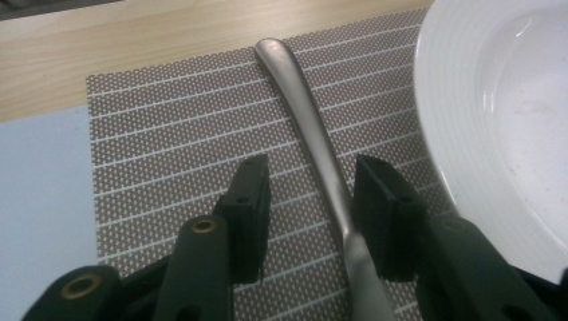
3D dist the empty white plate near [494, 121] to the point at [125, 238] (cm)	16.1
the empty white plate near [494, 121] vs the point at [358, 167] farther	empty white plate near [494, 121]
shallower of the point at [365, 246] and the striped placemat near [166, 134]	point at [365, 246]
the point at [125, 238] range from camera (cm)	10.9
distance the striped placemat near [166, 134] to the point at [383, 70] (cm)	11.1
